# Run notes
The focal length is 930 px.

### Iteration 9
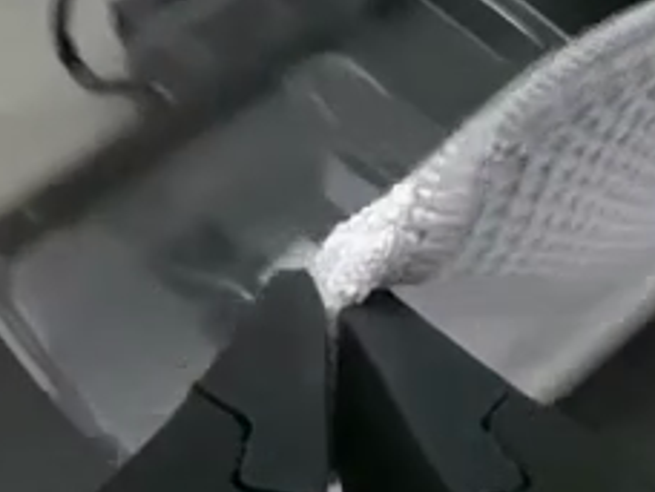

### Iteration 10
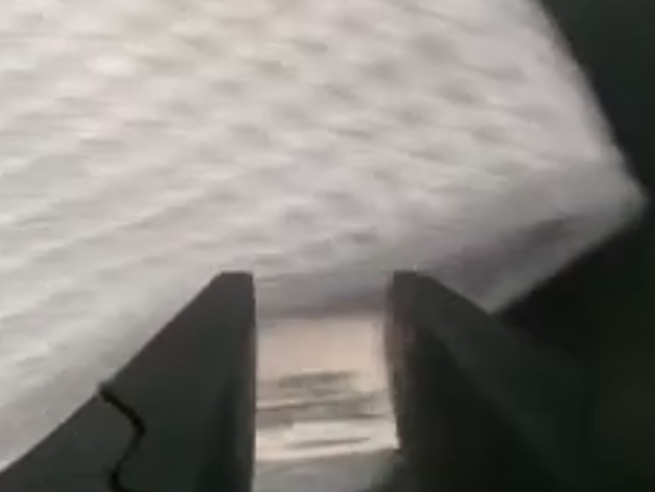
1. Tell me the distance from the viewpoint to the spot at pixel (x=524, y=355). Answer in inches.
I'd estimate 3.4 inches.
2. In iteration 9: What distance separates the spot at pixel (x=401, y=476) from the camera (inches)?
It's roughly 3.0 inches from the lens.
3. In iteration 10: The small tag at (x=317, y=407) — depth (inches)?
About 5.8 inches.
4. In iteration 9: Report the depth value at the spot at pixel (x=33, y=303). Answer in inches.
The spot at pixel (x=33, y=303) sits about 17.9 inches away.
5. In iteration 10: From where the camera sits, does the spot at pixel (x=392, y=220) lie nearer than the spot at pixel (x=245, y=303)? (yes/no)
No
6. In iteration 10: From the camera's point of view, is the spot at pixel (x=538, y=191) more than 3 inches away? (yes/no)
Yes
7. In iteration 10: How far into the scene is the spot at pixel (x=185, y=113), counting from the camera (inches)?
Roughly 5.6 inches from the viewpoint.
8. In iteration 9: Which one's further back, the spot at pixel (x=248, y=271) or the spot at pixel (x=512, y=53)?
Probably the spot at pixel (x=512, y=53).
